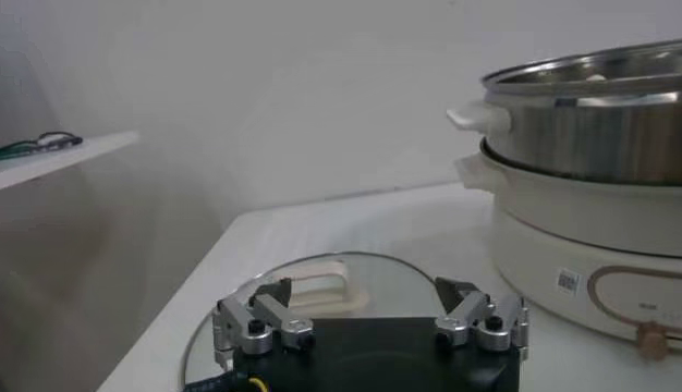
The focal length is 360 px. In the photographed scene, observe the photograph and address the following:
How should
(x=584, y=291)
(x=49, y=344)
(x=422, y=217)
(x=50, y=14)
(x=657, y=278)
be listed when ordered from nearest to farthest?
(x=657, y=278)
(x=584, y=291)
(x=422, y=217)
(x=50, y=14)
(x=49, y=344)

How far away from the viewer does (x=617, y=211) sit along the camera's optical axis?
25.9 cm

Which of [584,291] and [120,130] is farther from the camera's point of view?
[120,130]

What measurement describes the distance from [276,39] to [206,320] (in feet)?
1.605

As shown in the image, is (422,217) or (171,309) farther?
(422,217)

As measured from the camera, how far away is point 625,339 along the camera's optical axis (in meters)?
0.300

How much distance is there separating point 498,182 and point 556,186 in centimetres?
6.0

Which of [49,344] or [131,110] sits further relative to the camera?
[49,344]

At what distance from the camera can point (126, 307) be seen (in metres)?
0.887

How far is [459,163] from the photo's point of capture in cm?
40.9

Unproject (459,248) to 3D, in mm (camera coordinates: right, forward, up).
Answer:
(161, 483, -72)

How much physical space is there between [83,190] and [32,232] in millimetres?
185

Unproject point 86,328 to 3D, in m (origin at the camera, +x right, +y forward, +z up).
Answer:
(-0.656, 0.917, -0.341)

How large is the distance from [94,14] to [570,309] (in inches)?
33.82

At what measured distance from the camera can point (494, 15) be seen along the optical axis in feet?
2.011

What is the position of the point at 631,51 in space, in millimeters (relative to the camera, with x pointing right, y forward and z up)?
(354, 430, 176)

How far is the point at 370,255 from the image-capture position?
0.501 metres

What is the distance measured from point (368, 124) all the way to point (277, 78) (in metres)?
0.193

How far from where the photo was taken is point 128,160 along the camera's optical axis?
752mm

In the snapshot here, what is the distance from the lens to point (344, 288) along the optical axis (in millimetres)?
372

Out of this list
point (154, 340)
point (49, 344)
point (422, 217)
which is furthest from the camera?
point (49, 344)

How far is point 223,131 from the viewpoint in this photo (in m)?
0.717

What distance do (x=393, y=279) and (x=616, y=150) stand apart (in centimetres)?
26.7
